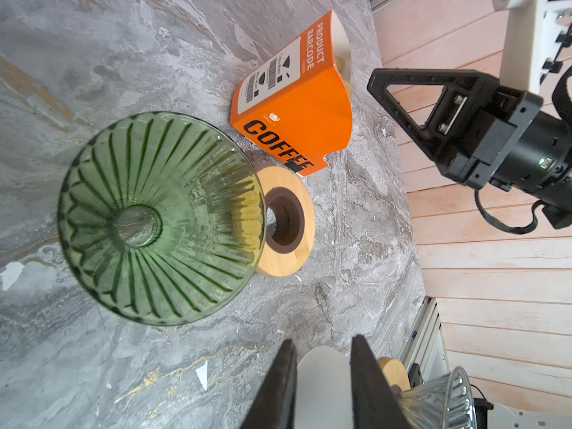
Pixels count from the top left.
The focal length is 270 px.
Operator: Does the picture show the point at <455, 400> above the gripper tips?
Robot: No.
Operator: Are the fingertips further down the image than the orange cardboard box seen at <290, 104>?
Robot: Yes.
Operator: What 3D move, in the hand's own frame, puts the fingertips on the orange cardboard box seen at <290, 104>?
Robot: Left: 2 centimetres / up: 5 centimetres / forward: 17 centimetres.
